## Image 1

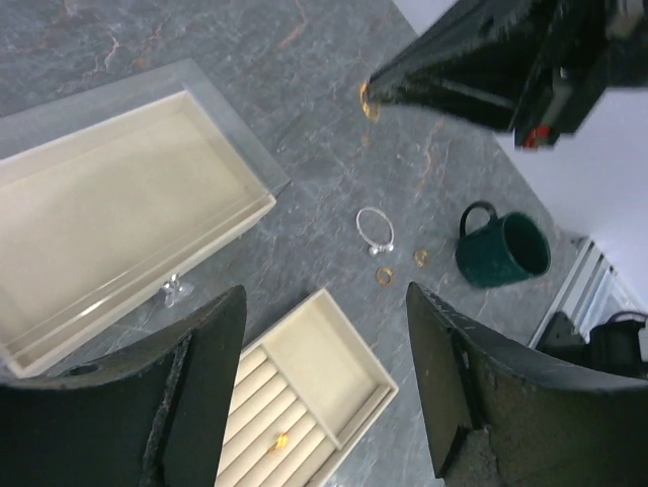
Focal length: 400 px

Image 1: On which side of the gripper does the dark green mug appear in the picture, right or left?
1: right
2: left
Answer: 1: right
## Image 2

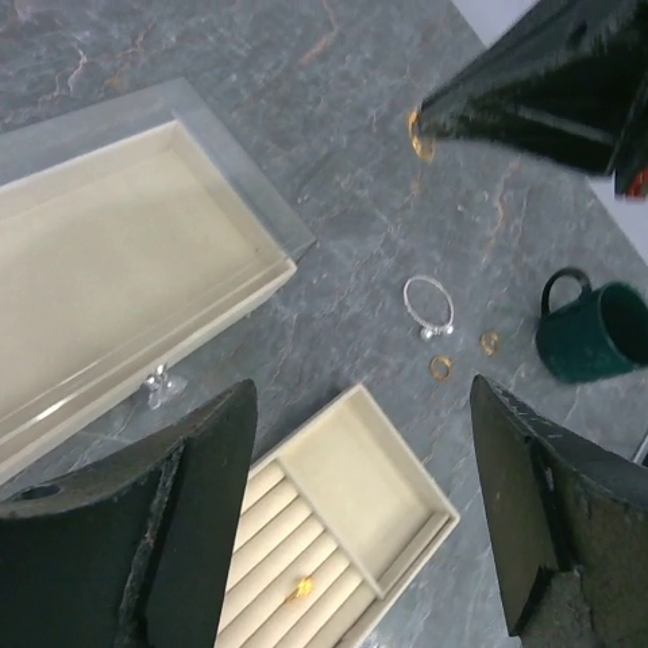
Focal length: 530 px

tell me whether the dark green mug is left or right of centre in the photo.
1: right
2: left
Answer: 1: right
